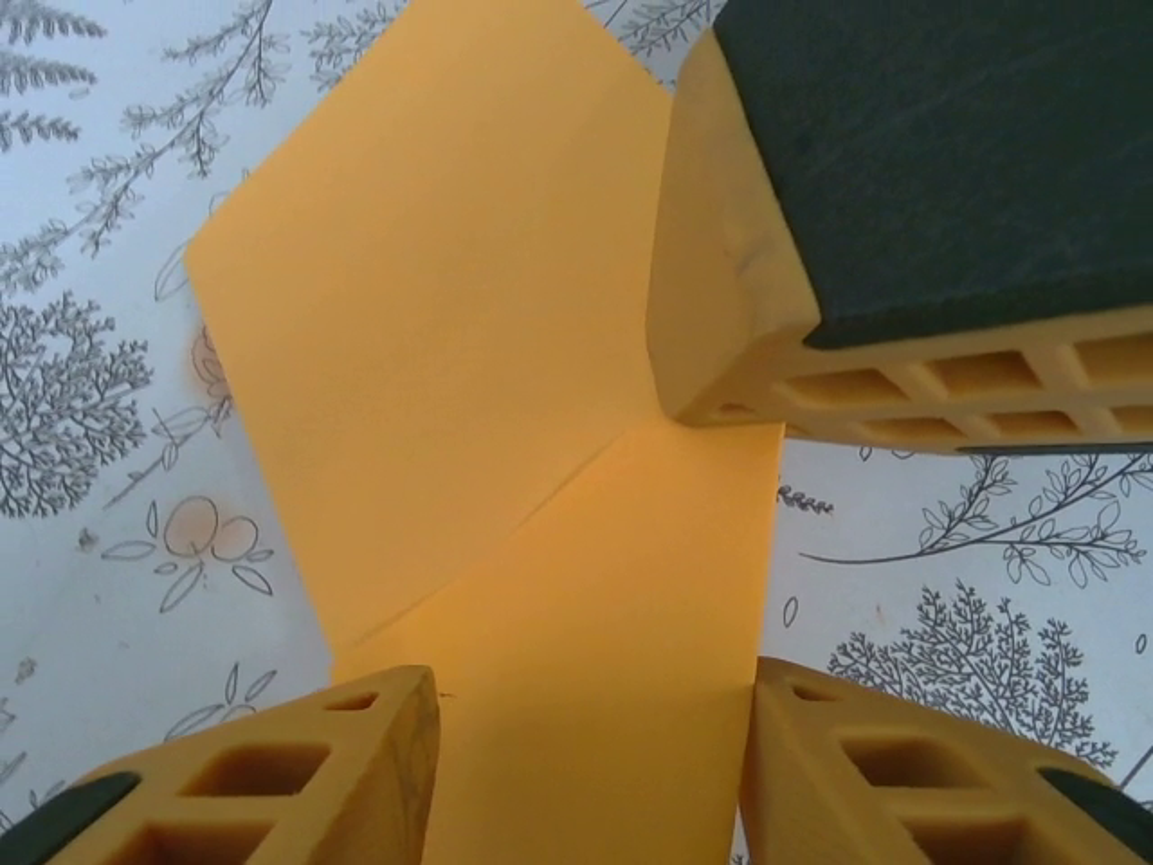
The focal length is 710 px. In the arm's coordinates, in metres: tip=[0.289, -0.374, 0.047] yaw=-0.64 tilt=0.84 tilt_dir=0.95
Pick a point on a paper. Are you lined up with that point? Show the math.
Paper: pixel (469, 361)
Where the gripper would land if lowered vertically: (583, 697)
Error right in the image ≈ -0.019 m
Error up in the image ≈ 0.052 m
Image right, in the arm's axes = (cos(yaw), sin(yaw)) = (cos(-0.64), sin(-0.64)) = (0.802, -0.597)
Image up, in the arm's axes = (-sin(yaw), cos(yaw)) = (0.597, 0.802)
Move = error right × image right + error up × image up = -0.019 × (0.802, -0.597) + 0.052 × (0.597, 0.802) = (0.016, 0.053) m
Goal = tip + move = (0.289, -0.374) + (0.016, 0.053) = (0.305, -0.321) m
Distance to move = √(0.016² + 0.053²) = 0.055 m
Lined up (within 0.02 m)? 0.055 ≥ 0.02, so no
